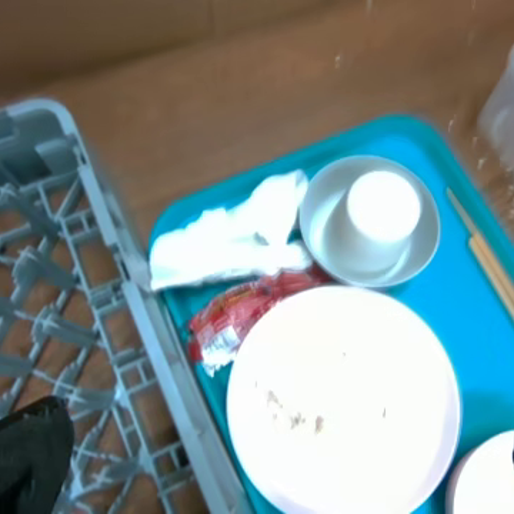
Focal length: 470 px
The along-axis distance from the fingertips to the plate at <343, 390> works out to 8.8 inches.
The gap between the jaw tips and the white cup at <377, 209> is about 10.7 inches.
Along where the gripper points, the separation between its tips and the small bowl at <320, 207> is 12.2 inches.
